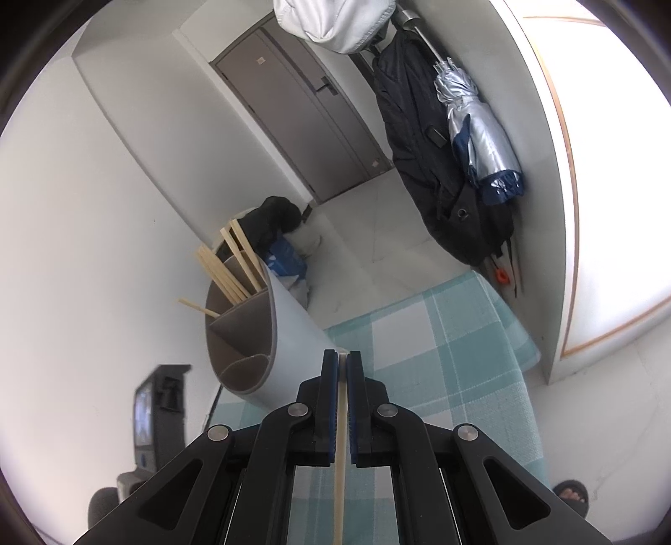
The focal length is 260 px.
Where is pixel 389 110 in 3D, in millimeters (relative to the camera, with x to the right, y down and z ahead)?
(70, -274, 319)

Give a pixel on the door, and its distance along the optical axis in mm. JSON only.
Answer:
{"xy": [302, 117], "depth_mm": 2008}

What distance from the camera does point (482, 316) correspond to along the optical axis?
9.56 inches

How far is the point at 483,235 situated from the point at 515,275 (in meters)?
0.23

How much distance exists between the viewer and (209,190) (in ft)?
4.68

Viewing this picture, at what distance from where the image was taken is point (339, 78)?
1.71m

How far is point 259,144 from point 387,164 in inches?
49.42

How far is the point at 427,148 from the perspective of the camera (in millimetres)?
349

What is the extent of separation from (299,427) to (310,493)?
0.20 metres

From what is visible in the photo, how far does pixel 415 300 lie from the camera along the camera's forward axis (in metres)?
0.32

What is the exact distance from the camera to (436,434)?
70 millimetres

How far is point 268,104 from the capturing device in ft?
6.31

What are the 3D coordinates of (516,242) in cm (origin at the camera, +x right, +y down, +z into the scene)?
(37.8, -10.7, 46.5)

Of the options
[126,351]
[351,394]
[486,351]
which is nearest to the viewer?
[351,394]

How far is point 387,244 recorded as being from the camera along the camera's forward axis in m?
1.32

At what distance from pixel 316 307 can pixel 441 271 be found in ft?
2.01

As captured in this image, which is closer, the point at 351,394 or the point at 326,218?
the point at 351,394

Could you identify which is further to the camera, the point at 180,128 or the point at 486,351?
the point at 180,128
